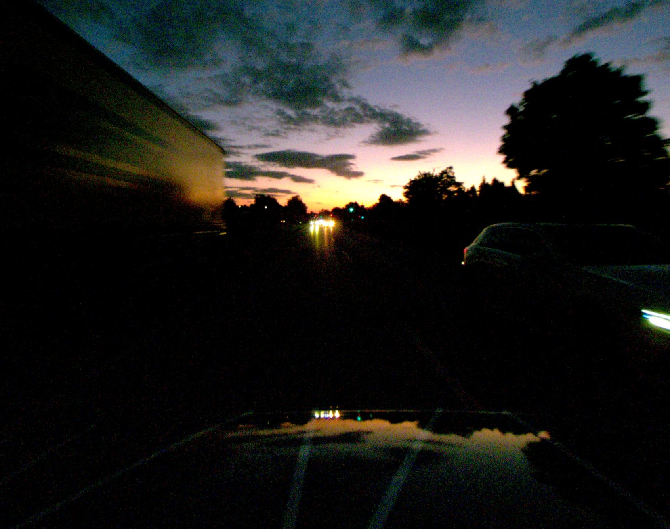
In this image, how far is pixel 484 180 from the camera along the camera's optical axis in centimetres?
6313

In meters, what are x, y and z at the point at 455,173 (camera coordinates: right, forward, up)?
(20.69, 63.02, 15.66)

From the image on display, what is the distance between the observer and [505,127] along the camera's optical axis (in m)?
32.7

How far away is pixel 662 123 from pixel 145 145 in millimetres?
33157

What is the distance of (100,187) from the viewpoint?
5.02 m

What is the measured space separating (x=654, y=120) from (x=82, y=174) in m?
33.4

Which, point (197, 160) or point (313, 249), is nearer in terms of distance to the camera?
point (197, 160)

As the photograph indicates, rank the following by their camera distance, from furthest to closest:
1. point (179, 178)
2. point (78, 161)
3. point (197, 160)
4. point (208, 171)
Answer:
point (208, 171), point (197, 160), point (179, 178), point (78, 161)

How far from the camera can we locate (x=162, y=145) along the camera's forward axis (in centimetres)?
705

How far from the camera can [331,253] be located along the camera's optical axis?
675 inches

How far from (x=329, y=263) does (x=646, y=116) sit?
2700 centimetres

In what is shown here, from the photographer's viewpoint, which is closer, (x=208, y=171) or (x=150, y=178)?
(x=150, y=178)

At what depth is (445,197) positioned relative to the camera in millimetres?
58168

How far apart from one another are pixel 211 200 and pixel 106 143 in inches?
216

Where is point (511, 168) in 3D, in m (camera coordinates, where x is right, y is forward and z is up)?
(16.32, 34.06, 8.93)

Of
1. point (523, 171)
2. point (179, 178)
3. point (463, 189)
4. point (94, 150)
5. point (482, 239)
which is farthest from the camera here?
point (463, 189)

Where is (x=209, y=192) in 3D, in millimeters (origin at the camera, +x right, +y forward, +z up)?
(-3635, 10322, 2072)

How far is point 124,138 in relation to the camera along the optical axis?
18.3 feet

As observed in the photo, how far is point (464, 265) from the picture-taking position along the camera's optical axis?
631 centimetres

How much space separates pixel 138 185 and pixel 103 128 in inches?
48.9

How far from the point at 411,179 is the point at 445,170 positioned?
9404mm

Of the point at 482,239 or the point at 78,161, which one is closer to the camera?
the point at 78,161

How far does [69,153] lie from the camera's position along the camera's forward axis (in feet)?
14.3
